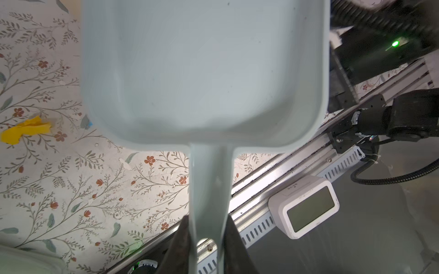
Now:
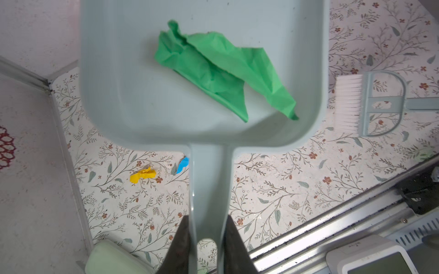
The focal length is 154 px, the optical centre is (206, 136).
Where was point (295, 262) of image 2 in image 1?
[241, 213]
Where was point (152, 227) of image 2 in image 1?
[54, 205]
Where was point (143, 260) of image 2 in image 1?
[42, 251]
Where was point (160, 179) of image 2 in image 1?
[63, 136]
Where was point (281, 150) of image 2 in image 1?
moved
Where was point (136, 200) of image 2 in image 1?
[19, 170]
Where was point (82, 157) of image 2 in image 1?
out of view
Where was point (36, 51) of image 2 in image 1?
out of view
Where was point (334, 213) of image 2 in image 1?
[277, 160]
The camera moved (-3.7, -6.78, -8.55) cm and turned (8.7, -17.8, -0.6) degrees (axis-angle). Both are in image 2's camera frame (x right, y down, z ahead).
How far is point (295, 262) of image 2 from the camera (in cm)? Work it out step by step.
Same point in image 1: (241, 213)
Lens distortion: small, but non-square pixels can throw off triangulation
Depth ≈ 36.3 cm
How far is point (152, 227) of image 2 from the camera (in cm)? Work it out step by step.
Same point in image 1: (54, 205)
Lens distortion: small, but non-square pixels can throw off triangulation
Depth ≈ 41.5 cm
